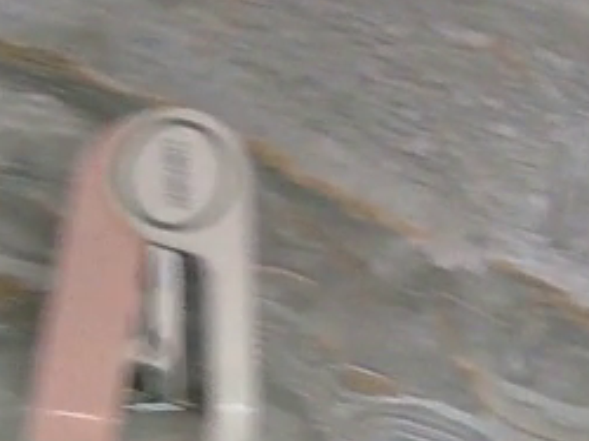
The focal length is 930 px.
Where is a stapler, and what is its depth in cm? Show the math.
Position in the image: (149, 312)
Edges: (142, 114), (142, 409)
Size in pixels = 409 - 114 = 295 px
Actual size ≈ 5.8 cm
Distance from the camera = focal length · actual size / size in pixels = 930 · 5.8 / 295 = 18.3 cm
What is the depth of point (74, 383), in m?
0.166
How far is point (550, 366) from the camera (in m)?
0.220
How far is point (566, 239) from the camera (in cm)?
22.5
